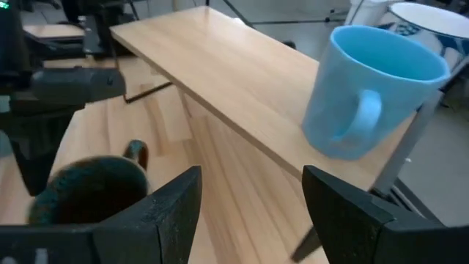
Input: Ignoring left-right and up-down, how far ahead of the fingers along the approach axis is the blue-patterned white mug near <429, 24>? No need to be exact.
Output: Approx. 13 centimetres.
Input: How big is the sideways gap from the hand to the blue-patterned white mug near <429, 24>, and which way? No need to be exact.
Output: 16 centimetres right to line up with the blue-patterned white mug near <429, 24>.
